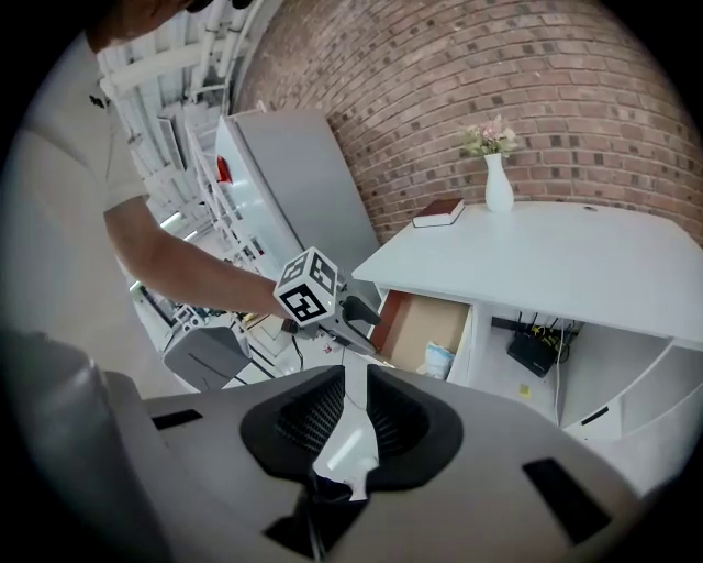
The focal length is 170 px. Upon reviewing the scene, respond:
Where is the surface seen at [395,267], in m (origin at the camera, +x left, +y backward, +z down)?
(-0.124, -0.482, -0.039)

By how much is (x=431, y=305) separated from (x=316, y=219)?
67.7cm

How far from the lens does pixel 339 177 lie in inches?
34.96

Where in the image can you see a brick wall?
[549,66]

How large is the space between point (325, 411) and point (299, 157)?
0.972m

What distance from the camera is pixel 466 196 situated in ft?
2.195

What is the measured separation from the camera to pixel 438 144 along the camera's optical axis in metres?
0.596

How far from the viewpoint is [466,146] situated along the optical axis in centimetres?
52.8

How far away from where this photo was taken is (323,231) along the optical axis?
0.861 meters

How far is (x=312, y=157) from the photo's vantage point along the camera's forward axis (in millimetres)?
753

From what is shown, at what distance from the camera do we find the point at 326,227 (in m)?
0.873

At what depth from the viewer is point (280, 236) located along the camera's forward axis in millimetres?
756

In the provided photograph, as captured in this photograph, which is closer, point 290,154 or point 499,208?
point 499,208

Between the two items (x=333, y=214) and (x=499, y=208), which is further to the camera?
(x=333, y=214)

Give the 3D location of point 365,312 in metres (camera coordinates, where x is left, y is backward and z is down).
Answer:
(-0.021, -0.301, 0.059)

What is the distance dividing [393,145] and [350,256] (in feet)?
2.218

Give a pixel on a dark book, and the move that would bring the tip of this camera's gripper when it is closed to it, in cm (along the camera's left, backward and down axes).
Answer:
(438, 212), offset (-34.4, -48.7, -32.4)

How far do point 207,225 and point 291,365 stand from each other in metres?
5.229

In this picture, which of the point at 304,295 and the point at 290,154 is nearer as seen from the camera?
the point at 304,295
